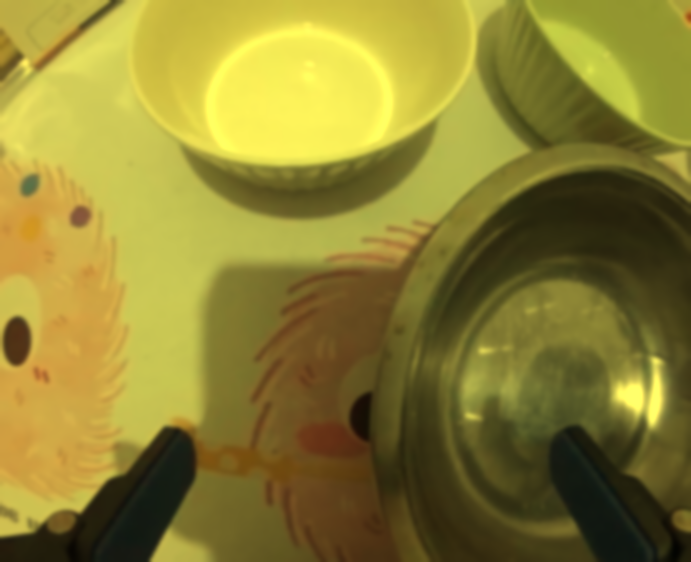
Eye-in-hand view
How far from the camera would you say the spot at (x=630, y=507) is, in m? 0.062 m
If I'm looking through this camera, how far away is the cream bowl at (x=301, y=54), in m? 0.177 m
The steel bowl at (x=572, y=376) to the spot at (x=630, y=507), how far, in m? 0.110 m
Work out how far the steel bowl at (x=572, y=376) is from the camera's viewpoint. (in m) 0.164 m
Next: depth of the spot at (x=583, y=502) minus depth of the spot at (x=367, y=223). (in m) -0.089 m
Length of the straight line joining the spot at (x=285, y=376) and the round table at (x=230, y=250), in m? 0.052 m
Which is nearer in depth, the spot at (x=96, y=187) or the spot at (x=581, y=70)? the spot at (x=96, y=187)
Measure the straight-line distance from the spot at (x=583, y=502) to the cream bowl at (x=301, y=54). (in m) 0.198 m
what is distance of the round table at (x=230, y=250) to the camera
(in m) 0.161 m
